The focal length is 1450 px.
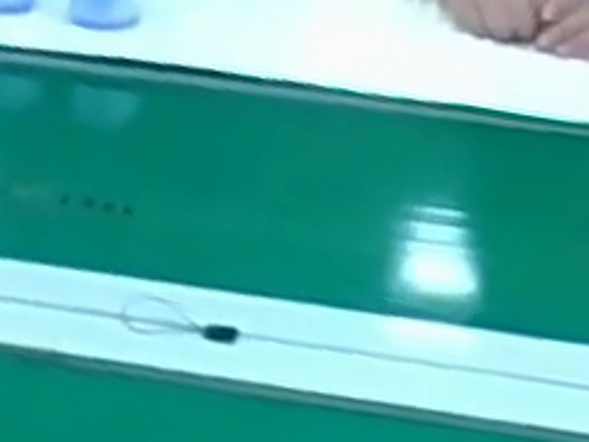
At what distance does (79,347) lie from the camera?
2.544ft

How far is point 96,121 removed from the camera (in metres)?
1.183

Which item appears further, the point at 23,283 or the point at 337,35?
the point at 337,35

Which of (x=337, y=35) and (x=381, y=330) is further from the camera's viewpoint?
(x=337, y=35)

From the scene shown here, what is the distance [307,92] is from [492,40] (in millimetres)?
156

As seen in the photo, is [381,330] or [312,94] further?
[312,94]

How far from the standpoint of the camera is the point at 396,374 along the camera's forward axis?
0.742 meters

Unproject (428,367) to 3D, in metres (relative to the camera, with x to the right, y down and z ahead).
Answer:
(0.068, 0.074, 0.738)

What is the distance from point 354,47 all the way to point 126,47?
18.1 cm

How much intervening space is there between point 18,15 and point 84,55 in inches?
2.54

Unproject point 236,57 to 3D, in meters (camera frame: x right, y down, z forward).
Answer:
(-0.046, -0.129, 1.145)

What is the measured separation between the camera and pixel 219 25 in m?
1.173

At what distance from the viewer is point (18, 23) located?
3.668 feet

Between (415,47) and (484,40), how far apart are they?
0.059m

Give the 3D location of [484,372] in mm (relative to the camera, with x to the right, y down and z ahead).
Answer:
(95, 76, 728)

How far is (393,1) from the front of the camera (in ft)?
3.990

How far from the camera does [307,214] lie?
1.165 metres

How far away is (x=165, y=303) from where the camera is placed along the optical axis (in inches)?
30.64

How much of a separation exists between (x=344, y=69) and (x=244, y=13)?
11.2 cm

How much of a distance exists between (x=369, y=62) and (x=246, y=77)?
98mm

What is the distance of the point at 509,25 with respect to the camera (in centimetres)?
115.0
